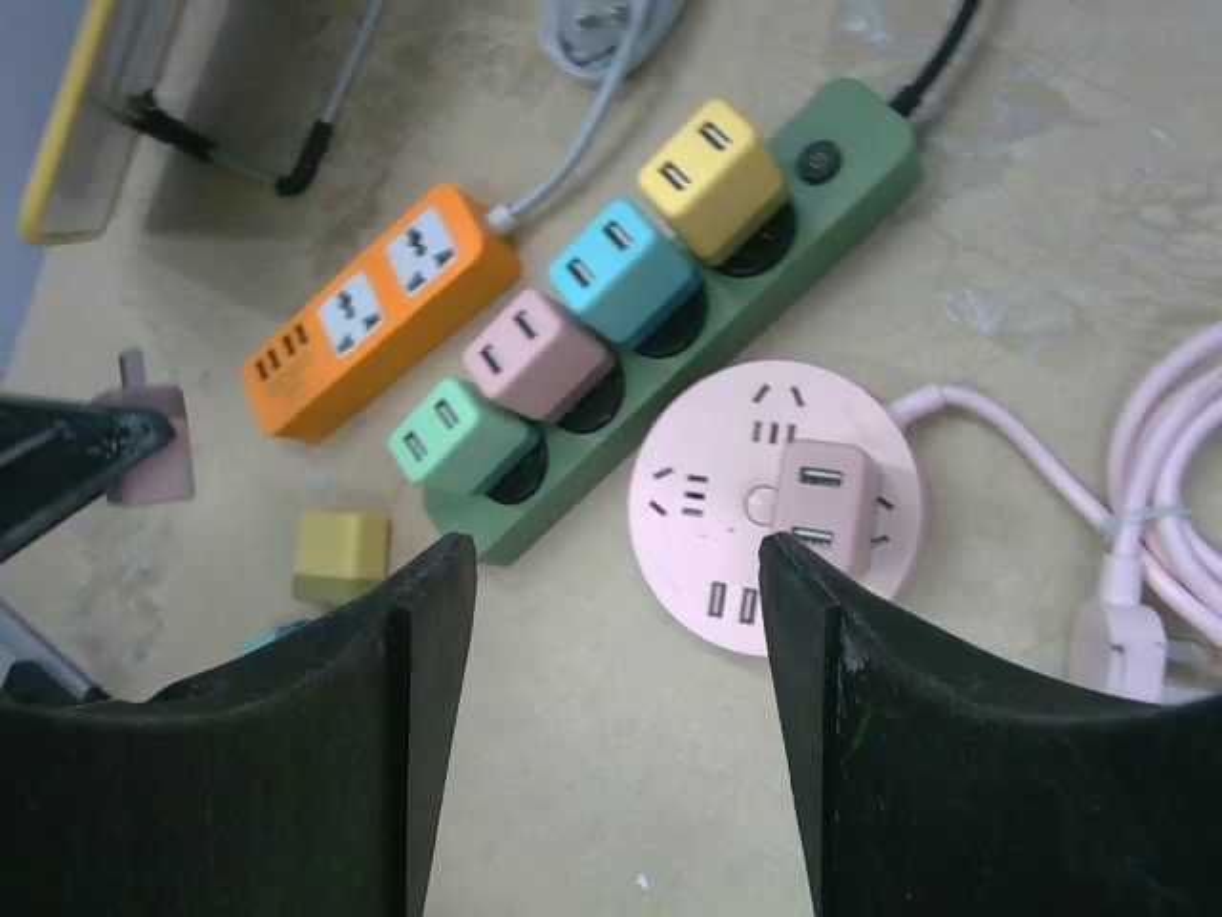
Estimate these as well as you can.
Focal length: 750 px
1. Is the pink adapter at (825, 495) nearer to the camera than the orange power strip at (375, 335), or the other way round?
Of the orange power strip at (375, 335) and the pink adapter at (825, 495), nearest the camera position is the pink adapter.
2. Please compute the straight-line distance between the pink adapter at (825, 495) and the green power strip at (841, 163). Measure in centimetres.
A string stretched from the pink adapter at (825, 495) to the green power strip at (841, 163) would measure 13.4 cm.
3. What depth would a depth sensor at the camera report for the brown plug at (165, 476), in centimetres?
The brown plug at (165, 476) has a depth from the camera of 29.3 cm.
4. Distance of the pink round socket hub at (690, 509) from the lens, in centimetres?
The pink round socket hub at (690, 509) lies at roughly 28.5 cm from the camera.
